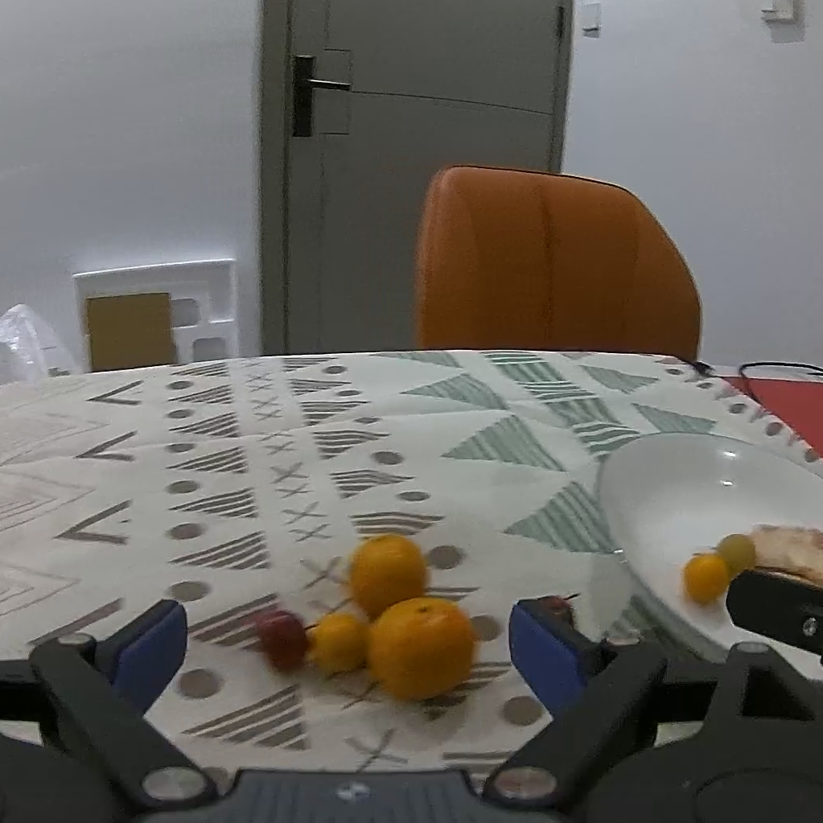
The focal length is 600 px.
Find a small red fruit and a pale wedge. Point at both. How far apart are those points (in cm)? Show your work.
Small red fruit: pixel (280, 637), depth: about 23.2 cm
Pale wedge: pixel (795, 549), depth: about 27.3 cm
Gap in the image plane: about 28.5 cm
Depth gap = 27.3 - 23.2 = 4.1 cm
Total distance = sqrt(gap in the image plane^2 + depth gap^2) = sqrt(28.5^2 + 4.1^2) = 28.8 cm
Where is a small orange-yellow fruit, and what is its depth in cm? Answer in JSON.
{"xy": [705, 577], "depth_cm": 25.6}
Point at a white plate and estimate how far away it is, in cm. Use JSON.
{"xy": [662, 484], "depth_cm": 32.3}
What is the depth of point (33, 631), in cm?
23.5
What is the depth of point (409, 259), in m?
1.672
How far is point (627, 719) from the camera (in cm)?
7.3
